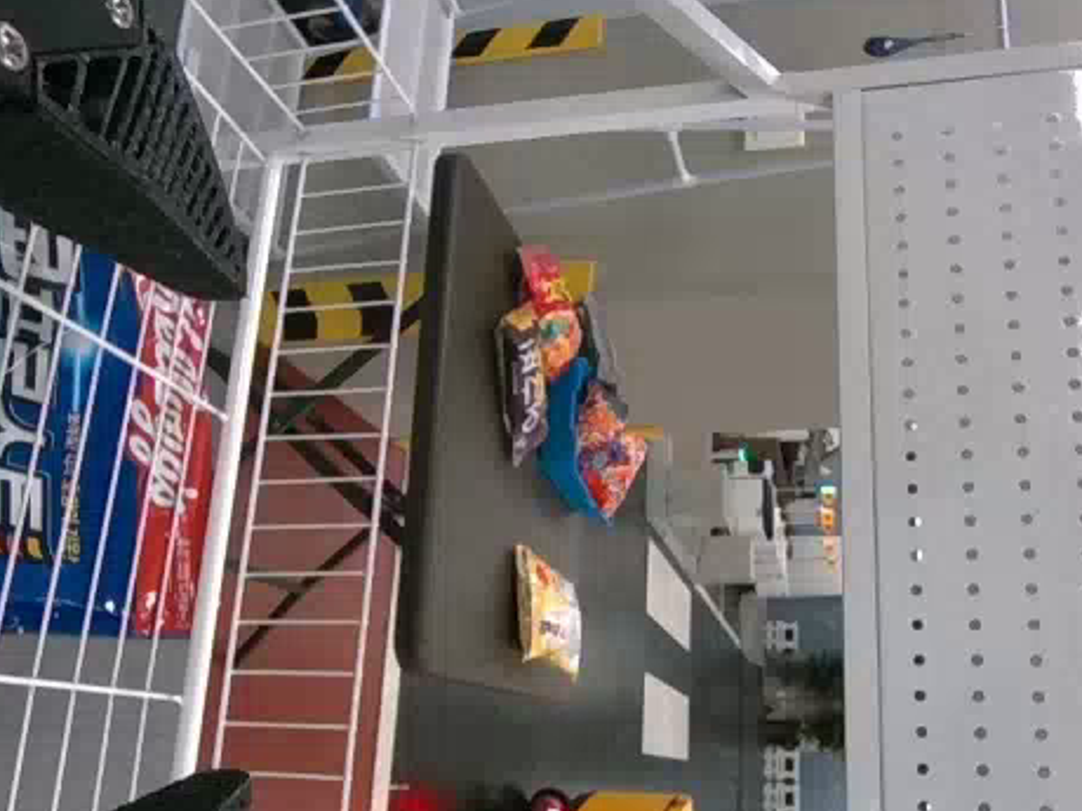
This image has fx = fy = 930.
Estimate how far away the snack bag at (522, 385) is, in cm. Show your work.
Physical size ≈ 23.5 cm
Edges: (517, 311), (528, 454)
Apparent size = √((528 - 517)² + (454 - 311)²) = 143 px
Depth = focal length × physical size / apparent size = 930 × 23.5 / 143 = 152.8 cm
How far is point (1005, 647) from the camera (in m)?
0.398
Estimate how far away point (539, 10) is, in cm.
207.8
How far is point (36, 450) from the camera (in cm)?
44.5
